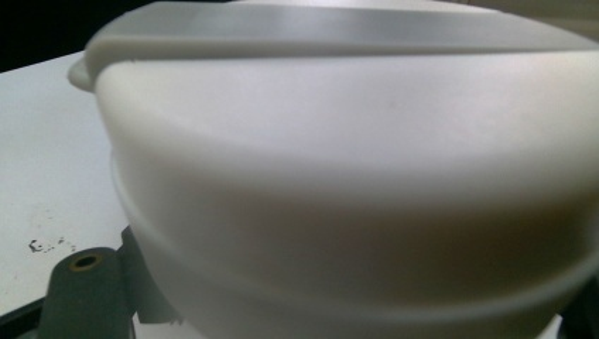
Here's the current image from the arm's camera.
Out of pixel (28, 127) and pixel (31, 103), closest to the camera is pixel (28, 127).
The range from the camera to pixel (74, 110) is 33.3 centimetres.
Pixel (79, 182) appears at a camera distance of 23.3 centimetres.
